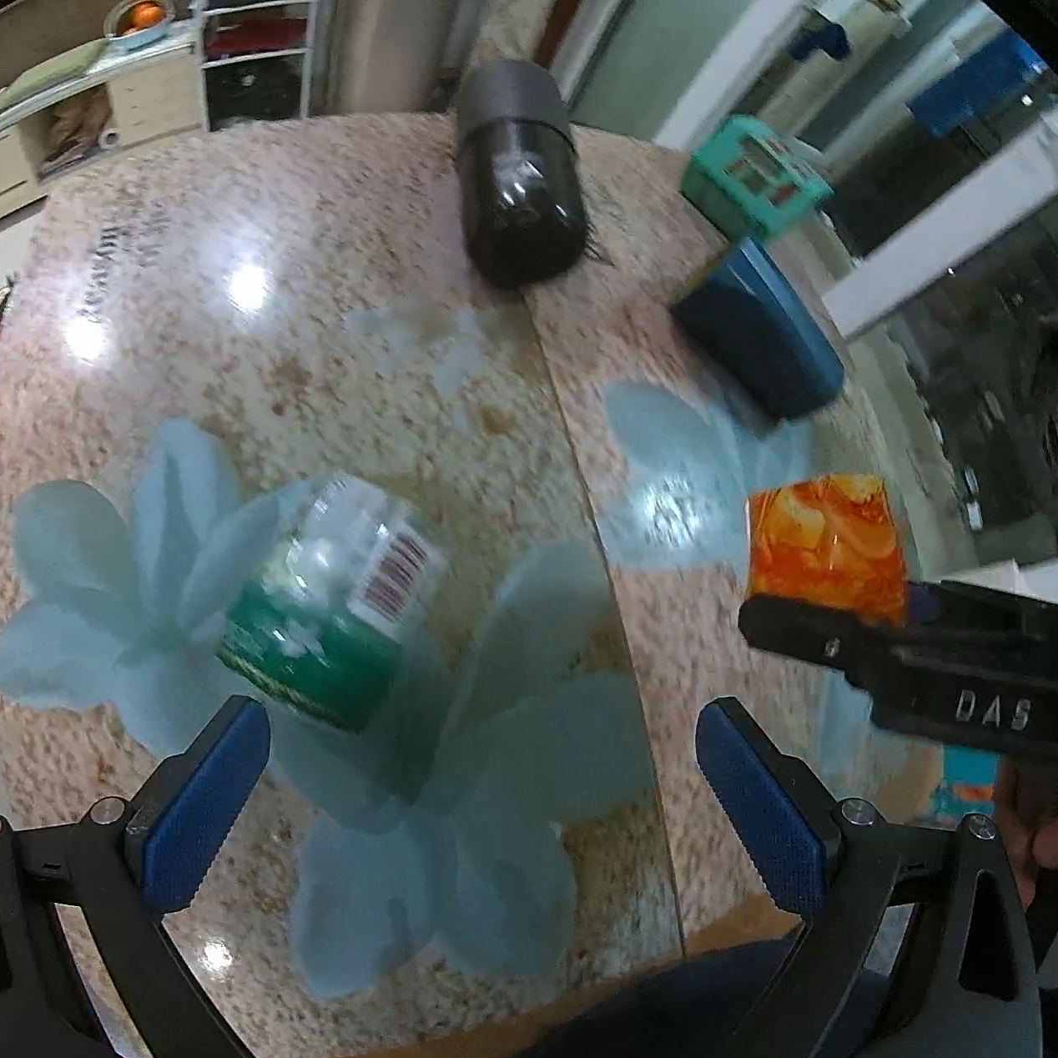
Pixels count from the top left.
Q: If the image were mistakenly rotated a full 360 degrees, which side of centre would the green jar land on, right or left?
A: left
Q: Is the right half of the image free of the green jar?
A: yes
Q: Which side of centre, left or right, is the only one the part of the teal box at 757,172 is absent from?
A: left
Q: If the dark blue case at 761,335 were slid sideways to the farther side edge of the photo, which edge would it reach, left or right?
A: left
